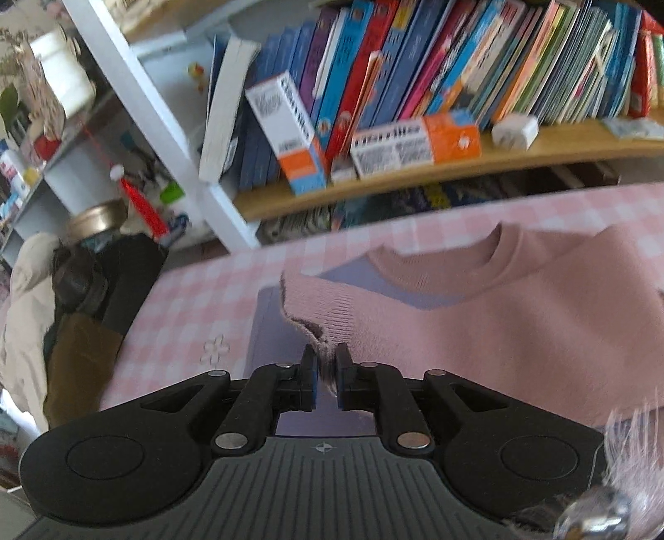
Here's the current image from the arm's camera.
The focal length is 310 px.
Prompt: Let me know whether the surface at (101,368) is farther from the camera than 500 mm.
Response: no

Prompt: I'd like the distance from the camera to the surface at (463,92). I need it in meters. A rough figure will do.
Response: approx. 0.29 m

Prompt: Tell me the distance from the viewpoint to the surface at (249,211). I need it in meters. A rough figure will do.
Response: approx. 0.40 m

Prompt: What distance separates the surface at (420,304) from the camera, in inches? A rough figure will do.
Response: approx. 9 in

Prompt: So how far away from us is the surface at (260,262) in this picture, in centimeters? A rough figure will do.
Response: approx. 38 cm

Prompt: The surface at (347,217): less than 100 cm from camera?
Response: yes

